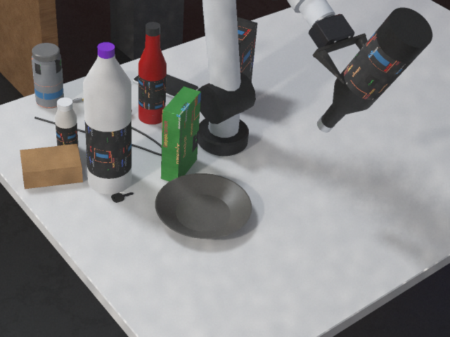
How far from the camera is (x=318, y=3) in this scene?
1.40 metres

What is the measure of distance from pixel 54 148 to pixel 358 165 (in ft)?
2.08

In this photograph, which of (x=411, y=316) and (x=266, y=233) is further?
(x=411, y=316)

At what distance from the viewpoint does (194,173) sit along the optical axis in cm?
168.5

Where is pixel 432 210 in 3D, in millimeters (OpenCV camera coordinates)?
(417, 84, 1646)

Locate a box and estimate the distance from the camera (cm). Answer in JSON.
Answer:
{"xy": [50, 166], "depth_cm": 160.6}

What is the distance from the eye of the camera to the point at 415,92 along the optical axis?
1971 mm

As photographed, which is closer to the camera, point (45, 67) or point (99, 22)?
point (45, 67)

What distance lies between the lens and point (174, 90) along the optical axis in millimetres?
1893

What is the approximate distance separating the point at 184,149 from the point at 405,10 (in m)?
0.54

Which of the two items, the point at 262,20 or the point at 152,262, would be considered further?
the point at 262,20

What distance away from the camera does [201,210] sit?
5.229 ft

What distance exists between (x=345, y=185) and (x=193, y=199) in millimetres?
319

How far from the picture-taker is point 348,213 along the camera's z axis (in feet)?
5.32

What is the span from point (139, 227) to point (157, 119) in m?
0.33

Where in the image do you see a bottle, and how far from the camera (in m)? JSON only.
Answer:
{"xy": [66, 123], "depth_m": 1.645}

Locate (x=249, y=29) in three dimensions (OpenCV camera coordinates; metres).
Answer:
(0.053, -0.305, 1.790)

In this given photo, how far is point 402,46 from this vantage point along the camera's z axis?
4.091 feet

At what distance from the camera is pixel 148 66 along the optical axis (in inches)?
67.33
